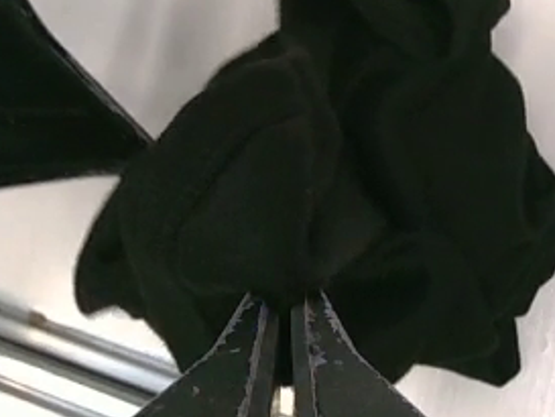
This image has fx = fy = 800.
more remote of pixel (23,371) and pixel (110,161) ... pixel (23,371)
farther of pixel (438,190) and pixel (305,322) ... pixel (438,190)
line length pixel (472,141) to pixel (74,167) (cm) ... 16.0
depth of pixel (472,141) (cm) ... 32.8
pixel (253,13) z-depth (cm) ... 40.1
estimated 3D distance, pixel (110,161) to pixel (305,322) (cm) ... 19.7
